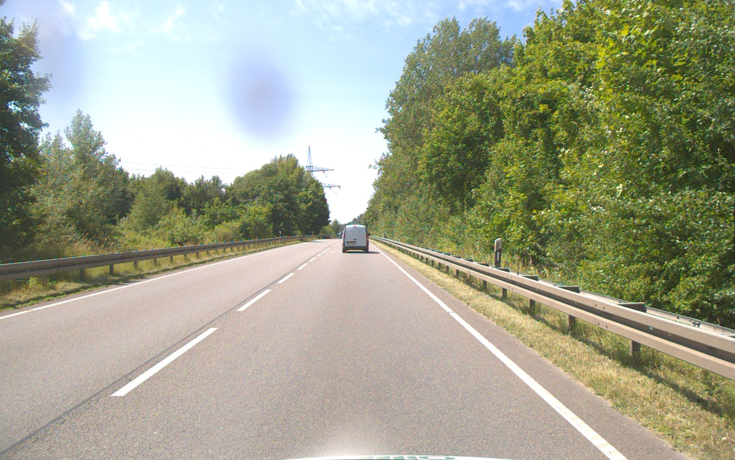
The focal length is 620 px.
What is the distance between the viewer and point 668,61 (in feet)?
32.8

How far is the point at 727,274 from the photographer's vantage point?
322 inches

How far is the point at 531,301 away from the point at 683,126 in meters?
3.63

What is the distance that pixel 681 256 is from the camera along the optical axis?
8.56m

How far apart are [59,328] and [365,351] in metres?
4.96

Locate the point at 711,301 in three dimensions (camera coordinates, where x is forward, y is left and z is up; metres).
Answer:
(9.18, -5.02, -1.06)

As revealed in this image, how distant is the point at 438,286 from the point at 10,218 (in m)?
14.8

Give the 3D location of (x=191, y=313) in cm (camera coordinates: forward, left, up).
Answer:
(1122, 331, -150)

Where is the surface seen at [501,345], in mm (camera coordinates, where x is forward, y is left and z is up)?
(8274, -1711, -1514)

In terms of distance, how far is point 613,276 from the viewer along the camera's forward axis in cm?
1174

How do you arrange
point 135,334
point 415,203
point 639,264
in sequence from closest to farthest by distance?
point 135,334
point 639,264
point 415,203

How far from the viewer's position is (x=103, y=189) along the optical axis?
27.1 meters

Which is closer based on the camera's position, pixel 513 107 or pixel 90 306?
pixel 90 306

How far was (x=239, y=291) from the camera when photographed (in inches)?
582

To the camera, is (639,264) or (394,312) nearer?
(639,264)

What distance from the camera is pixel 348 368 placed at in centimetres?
685

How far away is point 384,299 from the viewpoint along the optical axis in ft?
44.4

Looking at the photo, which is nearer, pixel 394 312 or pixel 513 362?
pixel 513 362

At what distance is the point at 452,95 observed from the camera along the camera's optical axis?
143 feet

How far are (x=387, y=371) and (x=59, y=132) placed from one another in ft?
86.4

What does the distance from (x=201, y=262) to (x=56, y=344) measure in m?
18.7

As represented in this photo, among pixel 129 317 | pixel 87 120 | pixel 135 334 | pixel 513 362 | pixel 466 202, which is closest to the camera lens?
pixel 513 362

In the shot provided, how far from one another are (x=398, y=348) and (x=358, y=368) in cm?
132
